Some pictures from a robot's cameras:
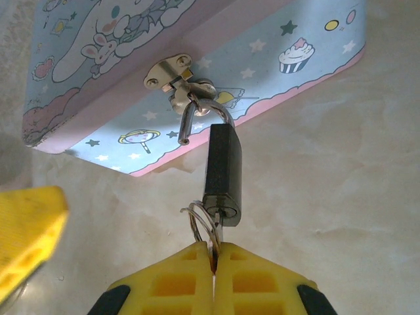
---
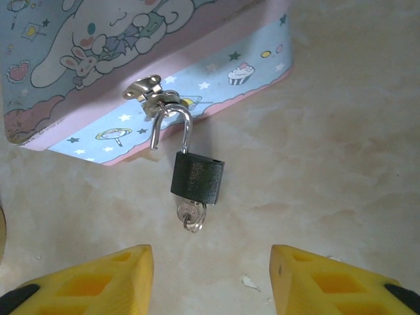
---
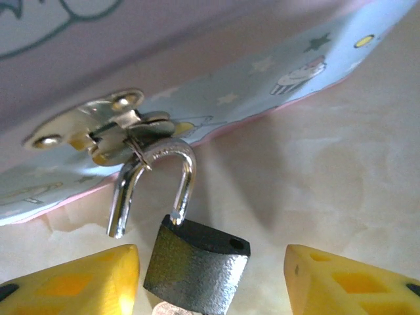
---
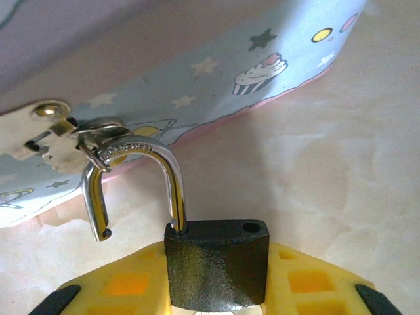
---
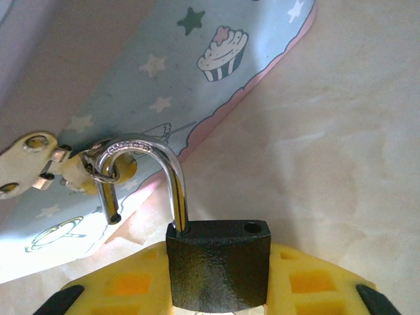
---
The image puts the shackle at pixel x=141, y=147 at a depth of 7.1 cm.
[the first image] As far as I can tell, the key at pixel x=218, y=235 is 8.9 cm from the camera.
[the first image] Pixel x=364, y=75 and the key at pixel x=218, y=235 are 11.0 cm apart.
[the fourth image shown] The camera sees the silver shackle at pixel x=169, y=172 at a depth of 7.7 cm.
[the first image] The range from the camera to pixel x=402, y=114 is 11.6 cm.
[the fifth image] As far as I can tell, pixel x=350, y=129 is 8.4 cm from the camera.
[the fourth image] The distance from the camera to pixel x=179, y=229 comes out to 8.0 cm.
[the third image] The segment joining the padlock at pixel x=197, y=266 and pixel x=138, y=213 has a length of 3.5 cm.
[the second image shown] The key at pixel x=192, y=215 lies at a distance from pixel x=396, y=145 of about 13.1 cm.
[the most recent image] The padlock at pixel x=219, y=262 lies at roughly 7.6 cm from the camera.
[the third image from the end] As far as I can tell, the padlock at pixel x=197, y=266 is 8.8 cm from the camera.
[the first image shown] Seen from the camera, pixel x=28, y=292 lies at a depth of 21.0 cm.
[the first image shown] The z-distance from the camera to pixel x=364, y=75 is 13.0 cm.
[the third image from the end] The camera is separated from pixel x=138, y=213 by 10.8 cm.
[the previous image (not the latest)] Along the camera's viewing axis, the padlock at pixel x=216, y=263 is 7.6 cm out.
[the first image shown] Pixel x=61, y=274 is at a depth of 19.7 cm.
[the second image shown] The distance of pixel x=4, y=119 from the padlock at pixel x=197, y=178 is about 12.0 cm.
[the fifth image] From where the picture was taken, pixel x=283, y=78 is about 9.5 cm away.
